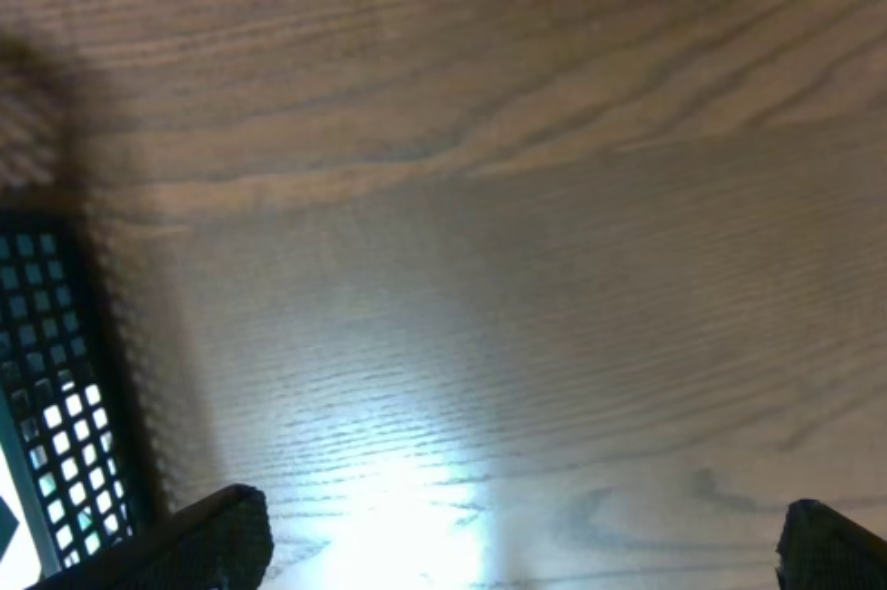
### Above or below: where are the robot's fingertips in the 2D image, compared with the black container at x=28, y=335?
below

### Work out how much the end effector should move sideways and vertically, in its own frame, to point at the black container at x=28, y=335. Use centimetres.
20.6 cm left; 3.4 cm down

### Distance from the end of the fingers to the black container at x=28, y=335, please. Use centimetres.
roughly 25.4 cm

